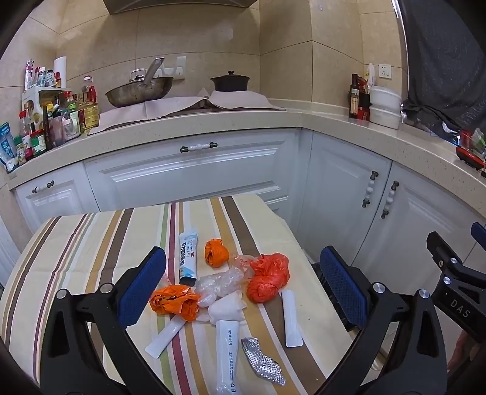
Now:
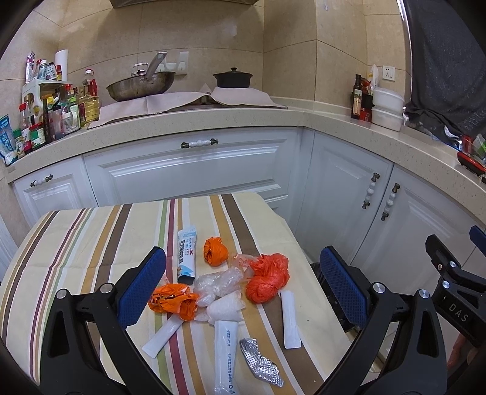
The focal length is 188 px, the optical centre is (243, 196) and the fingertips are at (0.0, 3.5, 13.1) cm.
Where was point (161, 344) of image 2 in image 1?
[163, 345]
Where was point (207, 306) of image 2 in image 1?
[208, 306]
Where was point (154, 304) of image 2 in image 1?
[156, 305]
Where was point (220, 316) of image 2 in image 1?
[221, 316]
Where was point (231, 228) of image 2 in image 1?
[232, 230]
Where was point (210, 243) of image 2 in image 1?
[211, 245]
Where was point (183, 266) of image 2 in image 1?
[184, 268]
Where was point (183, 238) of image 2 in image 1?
[184, 240]
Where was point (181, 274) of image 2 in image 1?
[182, 275]
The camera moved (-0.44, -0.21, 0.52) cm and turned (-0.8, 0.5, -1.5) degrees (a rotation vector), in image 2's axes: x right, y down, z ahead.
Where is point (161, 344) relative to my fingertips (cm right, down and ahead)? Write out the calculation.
Same point in image 1: (163, 345)
Lens distortion: too large to triangulate
Depth by eye ≈ 17.1 cm
Right of the camera ≈ -10.9 cm
Down from the camera ≈ 19.5 cm
From the fingertips = (right, down, depth) - fingertips = (-10.9, 19.5, 17.1) - (0.0, 3.5, 13.1) = (-10.9, 16.0, 4.0) cm
Would the fingertips close on that exact spot? no
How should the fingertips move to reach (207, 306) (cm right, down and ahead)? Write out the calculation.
Same point in image 1: (208, 306)
Lens distortion: too large to triangulate
Depth by eye ≈ 21.1 cm
Right of the camera ≈ -4.8 cm
Down from the camera ≈ 14.3 cm
From the fingertips = (right, down, depth) - fingertips = (-4.8, 14.3, 21.1) - (0.0, 3.5, 13.1) = (-4.8, 10.8, 8.0) cm
Would the fingertips close on that exact spot? no
